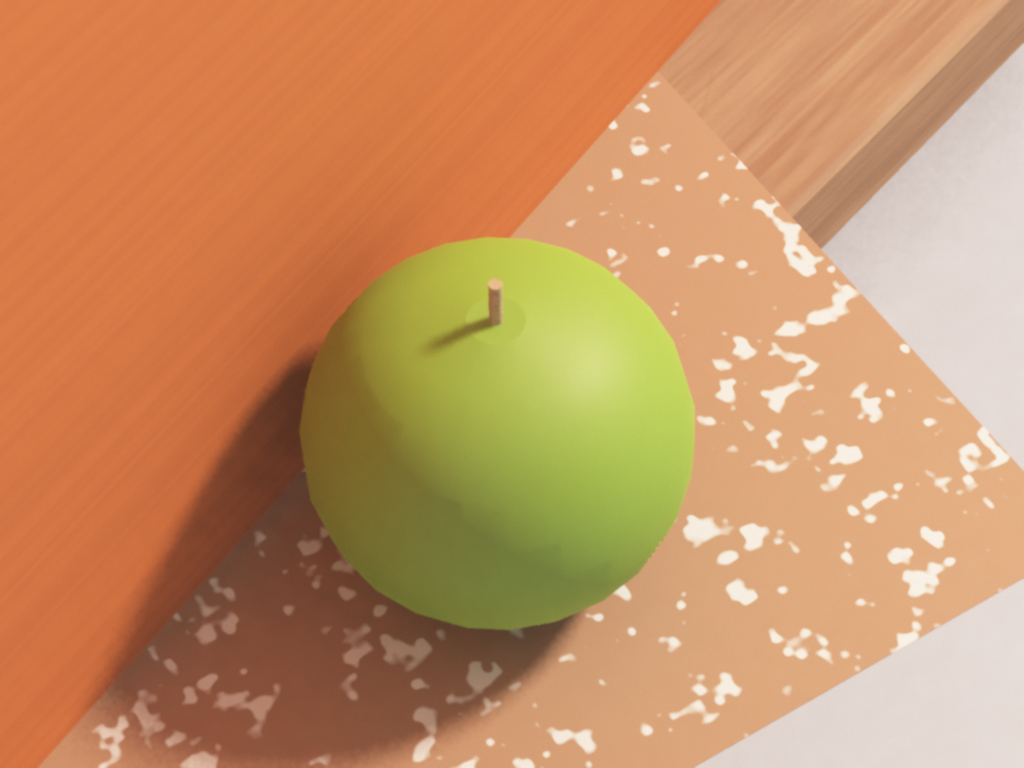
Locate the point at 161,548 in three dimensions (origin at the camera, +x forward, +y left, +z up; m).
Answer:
(0.426, 0.067, -0.031)

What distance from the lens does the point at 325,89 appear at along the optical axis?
1.304ft

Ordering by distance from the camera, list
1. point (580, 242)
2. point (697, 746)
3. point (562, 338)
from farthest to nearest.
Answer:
point (580, 242)
point (697, 746)
point (562, 338)

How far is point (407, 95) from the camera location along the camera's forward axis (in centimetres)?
42.6

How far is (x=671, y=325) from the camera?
48.7cm

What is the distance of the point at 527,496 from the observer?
0.392 metres

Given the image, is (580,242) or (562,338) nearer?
(562,338)

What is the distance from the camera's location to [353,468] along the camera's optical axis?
0.401m

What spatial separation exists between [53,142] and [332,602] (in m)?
0.141

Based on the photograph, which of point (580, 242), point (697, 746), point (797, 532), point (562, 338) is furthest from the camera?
point (580, 242)

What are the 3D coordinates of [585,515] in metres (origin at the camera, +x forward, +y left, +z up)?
(0.397, -0.013, -0.023)

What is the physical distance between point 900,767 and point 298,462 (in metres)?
0.976

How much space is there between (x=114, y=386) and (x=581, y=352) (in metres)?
0.082

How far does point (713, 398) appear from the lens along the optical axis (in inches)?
18.70

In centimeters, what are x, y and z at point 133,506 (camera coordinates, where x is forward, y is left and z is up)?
(40.8, 6.9, -2.2)

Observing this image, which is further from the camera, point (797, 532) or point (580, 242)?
point (580, 242)

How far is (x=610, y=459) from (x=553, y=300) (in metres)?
0.031

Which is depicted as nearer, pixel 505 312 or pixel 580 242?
pixel 505 312

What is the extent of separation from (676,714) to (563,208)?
0.429 ft

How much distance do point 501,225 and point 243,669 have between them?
0.119 m

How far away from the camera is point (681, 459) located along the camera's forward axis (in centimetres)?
41.3

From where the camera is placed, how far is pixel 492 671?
0.436 meters

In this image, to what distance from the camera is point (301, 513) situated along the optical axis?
0.458 metres
